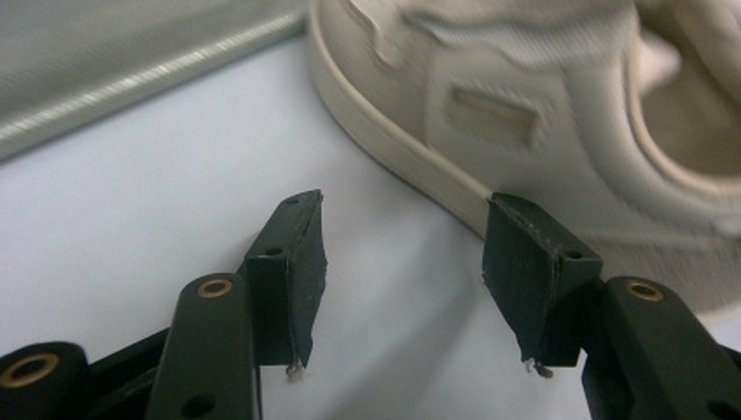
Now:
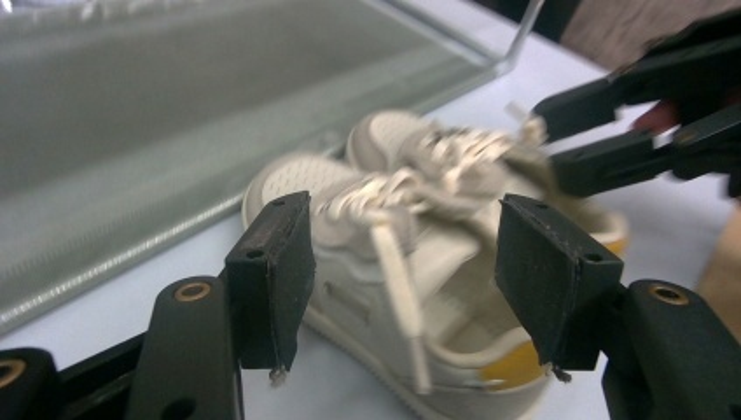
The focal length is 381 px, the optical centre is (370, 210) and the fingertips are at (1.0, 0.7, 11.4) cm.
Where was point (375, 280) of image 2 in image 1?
[560, 58]
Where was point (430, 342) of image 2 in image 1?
[659, 153]
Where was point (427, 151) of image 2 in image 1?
out of view
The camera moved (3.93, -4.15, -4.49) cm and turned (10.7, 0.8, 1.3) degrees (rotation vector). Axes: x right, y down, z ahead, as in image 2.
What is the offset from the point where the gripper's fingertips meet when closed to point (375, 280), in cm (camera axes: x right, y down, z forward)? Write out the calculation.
Match in image 1: (560, 58)
Lens distortion: small
Without the rotation = (560, 58) rotated by (-10.7, -0.8, -1.3) degrees = (541, 132)
Shift in x = 541 - 375 = 166 px
Pixels from centre = 541 - 370 = 171 px
Depth = (focal length · move right - pixels from centre · move ahead) / shift = (381 · 3.93 - 171 · (-4.49)) / 166 = (1497.33 - (-767.79)) / 166 = 2265.12 / 166 = 13.6 cm
Right of the camera = (x - centre x) · depth / focal length = (375 - 370) · 13.6 / 381 = 0.2 cm
Down from the camera = (y - centre y) · depth / focal length = (280 - 210) · 13.6 / 381 = 2.5 cm
From the fingertips = (right, down, depth) - fingertips = (0.2, 2.5, 13.6) - (1.0, 0.7, 11.4) = (-0.8, 1.8, 2.2) cm
Between the fingers? no
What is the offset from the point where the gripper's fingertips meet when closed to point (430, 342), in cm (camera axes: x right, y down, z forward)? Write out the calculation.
Match in image 1: (659, 153)
Lens distortion: small
Without the rotation = (659, 153) rotated by (-10.7, -0.8, -1.3) degrees = (647, 218)
Shift in x = 647 - 430 = 217 px
Pixels from centre = 647 - 370 = 277 px
Depth = (focal length · move right - pixels from centre · move ahead) / shift = (381 · 3.93 - 277 · (-4.49)) / 217 = (1497.33 - (-1243.73)) / 217 = 2741.06 / 217 = 12.6 cm
Right of the camera = (x - centre x) · depth / focal length = (430 - 370) · 12.6 / 381 = 2.0 cm
Down from the camera = (y - centre y) · depth / focal length = (342 - 210) · 12.6 / 381 = 4.4 cm
From the fingertips = (right, down, depth) - fingertips = (2.0, 4.4, 12.6) - (1.0, 0.7, 11.4) = (1.0, 3.7, 1.2) cm
Between the fingers? no
